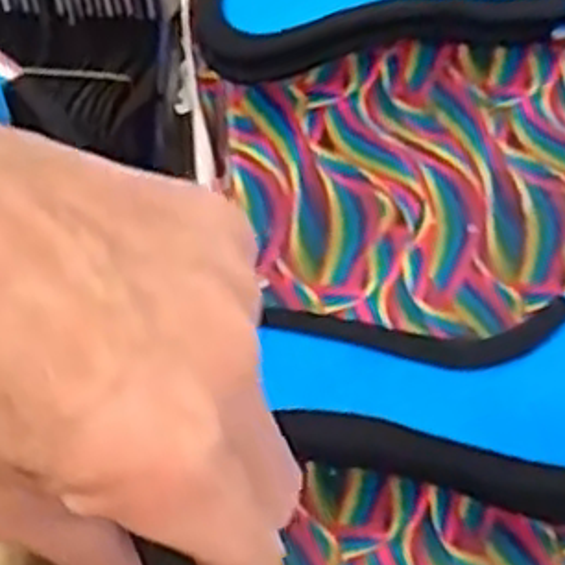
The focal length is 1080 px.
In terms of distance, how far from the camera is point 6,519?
0.186 metres

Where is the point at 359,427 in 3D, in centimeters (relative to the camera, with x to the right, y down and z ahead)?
(2.6, 5.0, 37.0)

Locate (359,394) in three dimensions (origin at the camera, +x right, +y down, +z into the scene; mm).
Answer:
(26, 38, 372)

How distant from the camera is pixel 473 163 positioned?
0.483 meters

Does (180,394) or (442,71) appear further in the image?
(442,71)

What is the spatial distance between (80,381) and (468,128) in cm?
35.7

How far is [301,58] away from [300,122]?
0.029 meters

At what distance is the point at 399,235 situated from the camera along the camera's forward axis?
1.512ft

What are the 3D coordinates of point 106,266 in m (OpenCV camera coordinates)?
(-0.029, -0.002, 0.176)

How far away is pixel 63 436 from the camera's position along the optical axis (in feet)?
0.539

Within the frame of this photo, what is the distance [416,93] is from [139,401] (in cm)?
36.1

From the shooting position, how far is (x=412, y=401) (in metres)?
0.375

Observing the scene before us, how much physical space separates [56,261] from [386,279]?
286 mm

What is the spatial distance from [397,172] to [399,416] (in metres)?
0.140

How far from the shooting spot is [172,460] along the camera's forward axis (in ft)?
0.538

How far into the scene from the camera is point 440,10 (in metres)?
0.490

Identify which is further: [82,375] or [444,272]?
[444,272]

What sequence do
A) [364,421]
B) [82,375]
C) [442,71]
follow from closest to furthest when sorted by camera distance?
1. [82,375]
2. [364,421]
3. [442,71]

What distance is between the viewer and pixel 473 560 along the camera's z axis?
39.3 centimetres

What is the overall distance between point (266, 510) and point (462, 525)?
0.704 feet

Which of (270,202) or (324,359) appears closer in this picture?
(324,359)

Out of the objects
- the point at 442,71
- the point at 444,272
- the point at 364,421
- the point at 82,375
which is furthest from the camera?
the point at 442,71

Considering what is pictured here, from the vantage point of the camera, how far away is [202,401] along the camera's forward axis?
16.7cm
